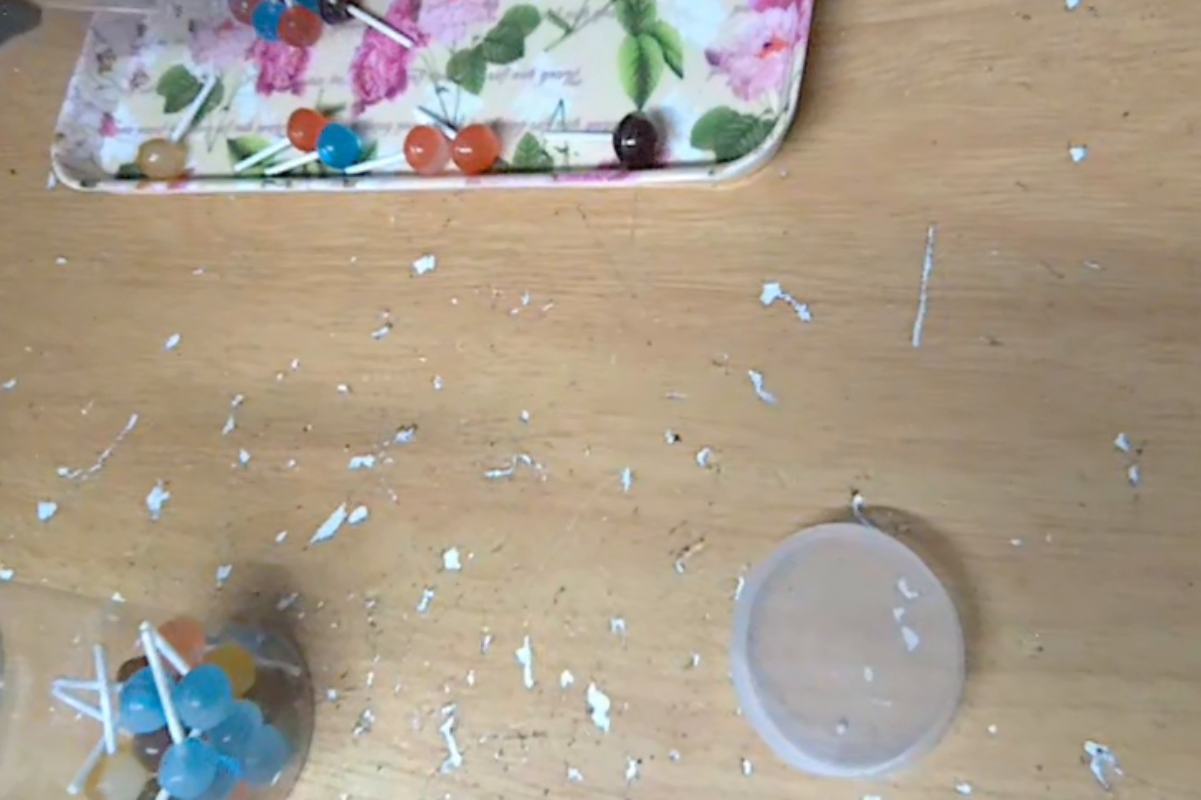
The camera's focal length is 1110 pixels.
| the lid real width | 0.056 metres |
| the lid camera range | 0.266 metres |
